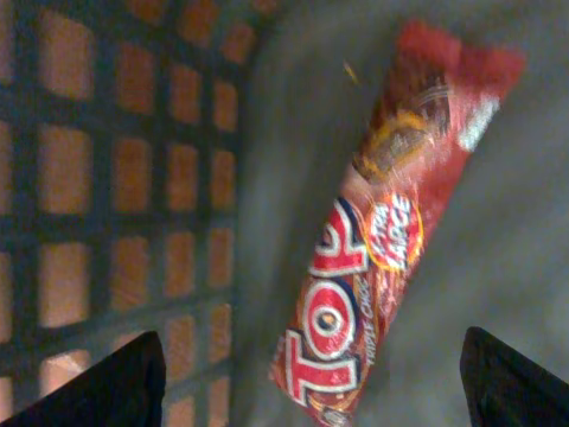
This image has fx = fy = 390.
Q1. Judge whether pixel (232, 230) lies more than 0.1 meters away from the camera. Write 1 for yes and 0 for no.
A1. 1

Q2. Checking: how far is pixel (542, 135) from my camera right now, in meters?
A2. Maybe 0.137 meters.

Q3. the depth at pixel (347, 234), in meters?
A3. About 0.158 meters.

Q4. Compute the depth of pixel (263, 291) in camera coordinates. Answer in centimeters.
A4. Its depth is about 20.2 centimeters.

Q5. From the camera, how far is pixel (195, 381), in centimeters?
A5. About 18.1 centimeters.

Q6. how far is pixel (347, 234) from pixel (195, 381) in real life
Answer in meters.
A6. About 0.100 meters.

